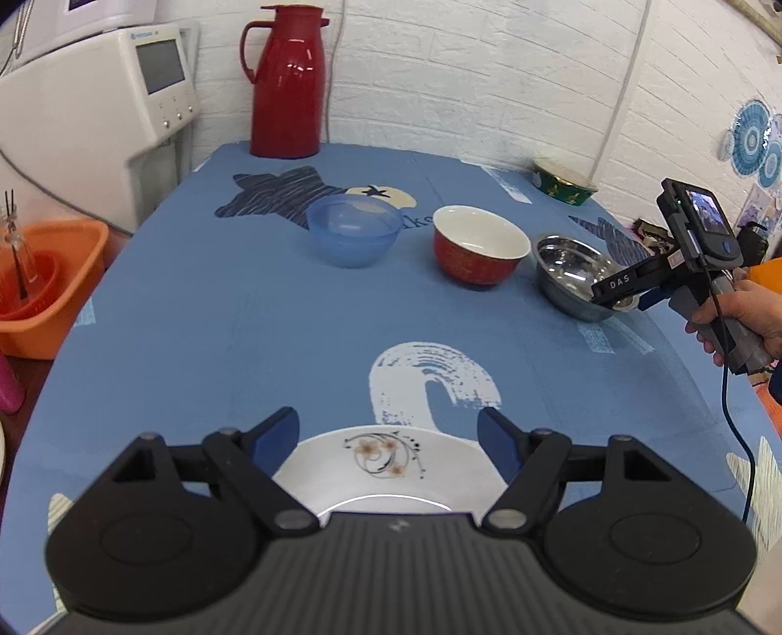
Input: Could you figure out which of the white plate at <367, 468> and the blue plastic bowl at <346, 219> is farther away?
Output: The blue plastic bowl
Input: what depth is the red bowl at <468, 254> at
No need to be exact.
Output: Approx. 33 centimeters
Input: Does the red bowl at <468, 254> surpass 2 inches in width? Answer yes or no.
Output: Yes
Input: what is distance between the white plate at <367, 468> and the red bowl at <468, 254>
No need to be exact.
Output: Approx. 22 centimeters
